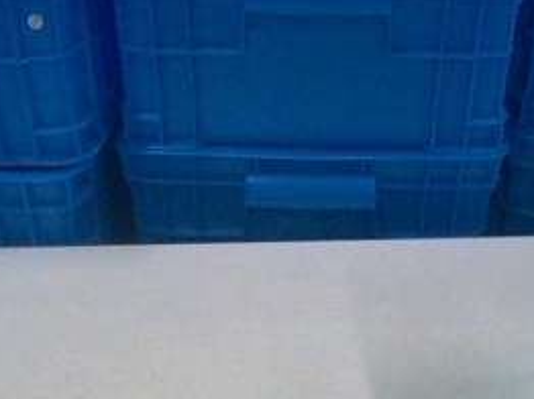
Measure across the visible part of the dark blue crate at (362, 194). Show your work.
Physical size: about 29.3 cm
Edges: (133, 194), (490, 194)
Apparent size = 490 - 133 = 357 px
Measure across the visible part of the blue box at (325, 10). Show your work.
Physical size: about 29.1 cm
Edges: (117, 10), (516, 10)
Apparent size = 516 - 117 = 399 px
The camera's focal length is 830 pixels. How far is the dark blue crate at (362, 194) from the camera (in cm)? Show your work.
Depth = focal length * physical size / apparent size = 830 * 29.3 / 357 = 68.1 cm
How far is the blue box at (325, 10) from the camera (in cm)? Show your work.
Depth = focal length * physical size / apparent size = 830 * 29.1 / 399 = 60.5 cm
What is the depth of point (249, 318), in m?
0.547
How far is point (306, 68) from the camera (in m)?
0.619
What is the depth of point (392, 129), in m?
0.648
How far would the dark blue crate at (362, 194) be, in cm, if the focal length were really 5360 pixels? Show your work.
Depth = focal length * physical size / apparent size = 5360 * 29.3 / 357 = 439.9 cm
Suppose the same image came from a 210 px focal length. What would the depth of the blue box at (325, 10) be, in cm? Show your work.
Depth = focal length * physical size / apparent size = 210 * 29.1 / 399 = 15.3 cm
